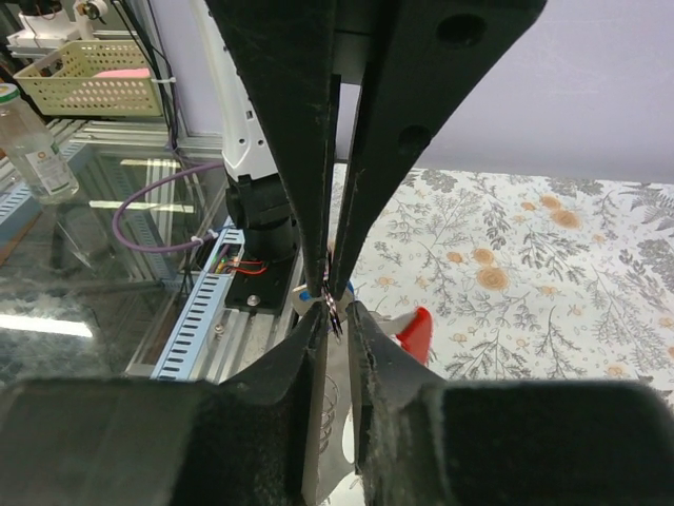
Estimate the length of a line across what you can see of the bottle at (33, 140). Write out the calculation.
Physical size: about 6.5 cm
Edges: (8, 159), (48, 131)
Apparent size = sqrt((48 - 8)^2 + (159 - 131)^2) = 49 px
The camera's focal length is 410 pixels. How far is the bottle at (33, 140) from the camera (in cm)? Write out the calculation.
Distance = focal length * physical size / apparent size = 410 * 6.5 / 49 = 54.4 cm
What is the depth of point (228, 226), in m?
0.60
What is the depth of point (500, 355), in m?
0.45
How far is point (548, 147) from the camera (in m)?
0.72
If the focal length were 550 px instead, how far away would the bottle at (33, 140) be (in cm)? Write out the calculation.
Distance = focal length * physical size / apparent size = 550 * 6.5 / 49 = 73.0 cm
